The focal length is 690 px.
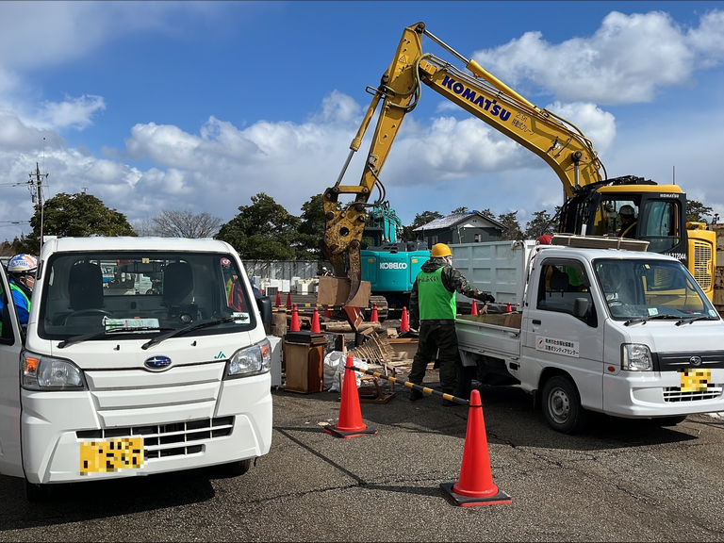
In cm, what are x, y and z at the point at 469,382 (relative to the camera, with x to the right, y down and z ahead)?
(139, 142, 879)

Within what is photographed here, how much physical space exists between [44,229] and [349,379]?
37.6m

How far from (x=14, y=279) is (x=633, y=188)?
951 centimetres

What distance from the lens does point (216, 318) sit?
17.4 feet

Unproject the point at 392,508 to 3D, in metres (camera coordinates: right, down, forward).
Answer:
(0.22, 1.72, 4.97)

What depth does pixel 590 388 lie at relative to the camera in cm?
667

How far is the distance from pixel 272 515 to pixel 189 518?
575 mm

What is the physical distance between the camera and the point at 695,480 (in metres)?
5.70

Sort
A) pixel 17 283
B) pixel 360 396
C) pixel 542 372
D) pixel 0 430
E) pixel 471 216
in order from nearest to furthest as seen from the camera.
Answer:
pixel 0 430, pixel 17 283, pixel 542 372, pixel 360 396, pixel 471 216

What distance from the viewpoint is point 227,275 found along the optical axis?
562 centimetres

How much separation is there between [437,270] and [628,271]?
7.57 feet

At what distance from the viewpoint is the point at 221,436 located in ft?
15.7

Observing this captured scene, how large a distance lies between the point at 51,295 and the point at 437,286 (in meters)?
4.74

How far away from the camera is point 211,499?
5.17 meters

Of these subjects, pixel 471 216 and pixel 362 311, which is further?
pixel 471 216

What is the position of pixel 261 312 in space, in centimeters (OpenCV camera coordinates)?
(-81, 33, 558)

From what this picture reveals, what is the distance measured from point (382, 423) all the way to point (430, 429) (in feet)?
1.87

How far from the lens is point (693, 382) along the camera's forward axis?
6.51 meters

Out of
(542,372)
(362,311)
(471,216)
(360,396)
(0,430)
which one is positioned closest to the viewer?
(0,430)

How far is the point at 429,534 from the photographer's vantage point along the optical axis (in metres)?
4.53

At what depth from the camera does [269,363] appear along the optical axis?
5168 mm

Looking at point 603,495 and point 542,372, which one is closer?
point 603,495

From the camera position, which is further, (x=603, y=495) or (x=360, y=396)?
(x=360, y=396)
